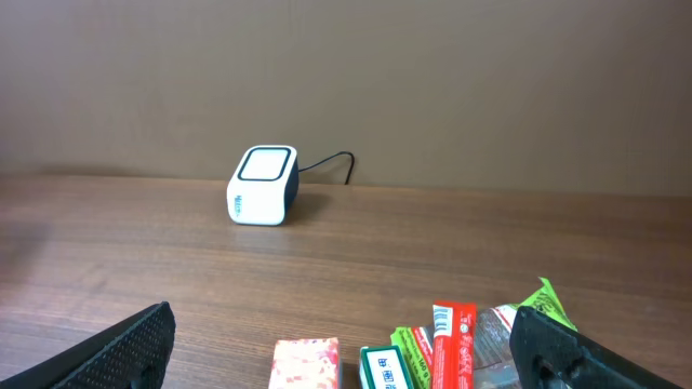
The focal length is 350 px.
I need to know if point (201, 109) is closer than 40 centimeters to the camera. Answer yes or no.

no

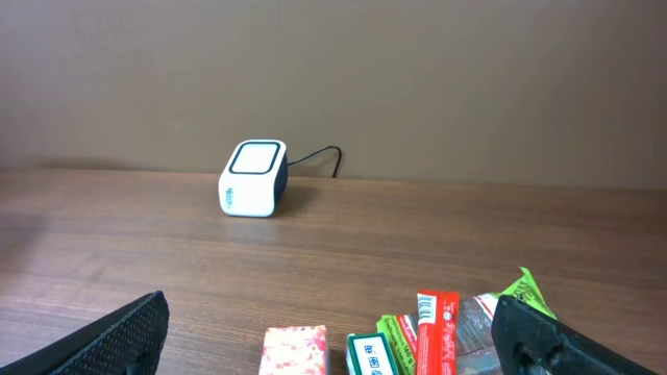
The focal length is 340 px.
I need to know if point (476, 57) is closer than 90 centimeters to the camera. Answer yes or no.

yes

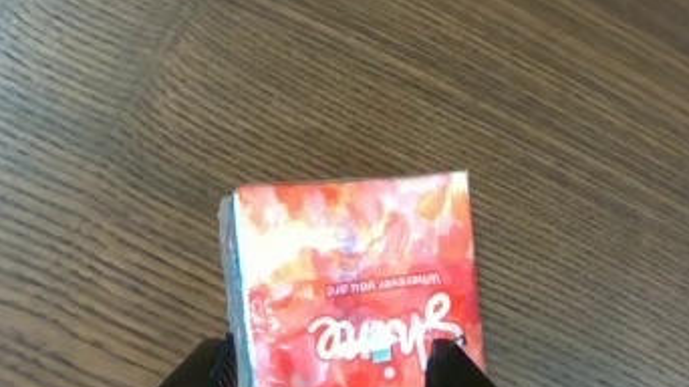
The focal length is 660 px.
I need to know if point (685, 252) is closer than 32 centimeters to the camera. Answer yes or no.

yes

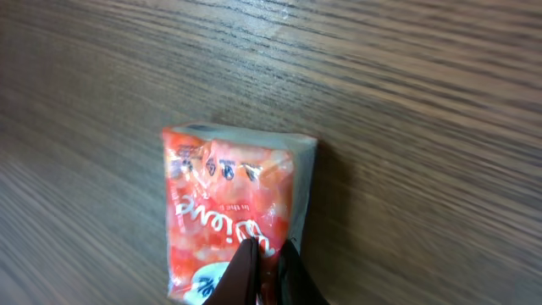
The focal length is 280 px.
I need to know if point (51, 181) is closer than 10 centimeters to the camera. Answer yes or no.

no

